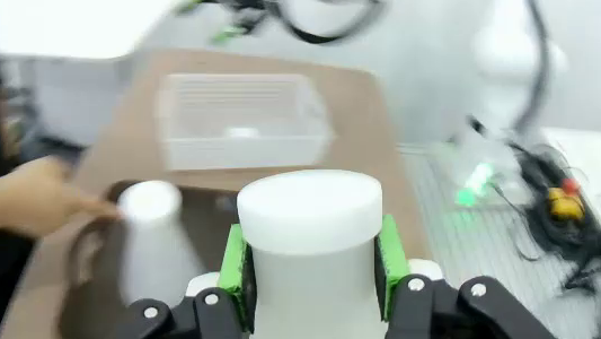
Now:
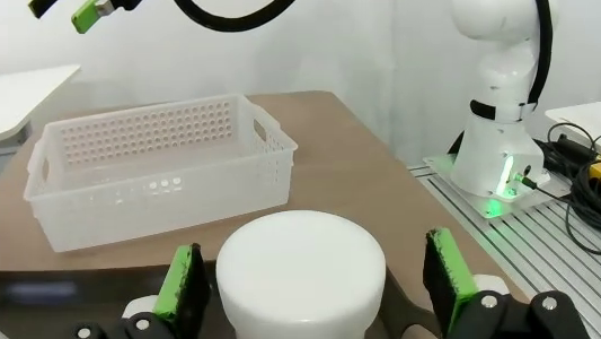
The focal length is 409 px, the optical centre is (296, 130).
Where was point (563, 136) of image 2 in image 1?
[546, 153]
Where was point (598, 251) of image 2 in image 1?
[527, 256]
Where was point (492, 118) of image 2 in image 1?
[479, 132]
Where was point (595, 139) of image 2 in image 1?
[571, 168]
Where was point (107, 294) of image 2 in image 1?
[203, 202]
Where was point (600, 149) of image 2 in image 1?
[572, 177]
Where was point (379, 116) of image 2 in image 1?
[414, 85]
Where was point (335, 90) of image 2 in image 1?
[382, 55]
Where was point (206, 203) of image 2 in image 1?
[267, 156]
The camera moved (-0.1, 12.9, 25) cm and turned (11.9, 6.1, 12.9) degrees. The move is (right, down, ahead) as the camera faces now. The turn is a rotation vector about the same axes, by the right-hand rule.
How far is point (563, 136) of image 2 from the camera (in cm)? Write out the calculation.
In image 1: (546, 153)
Lens distortion: too large to triangulate
Estimated depth ≈ 86.4 cm
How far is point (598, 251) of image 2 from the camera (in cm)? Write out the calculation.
In image 1: (527, 256)
Lens distortion: too large to triangulate
Estimated depth ≈ 53.3 cm
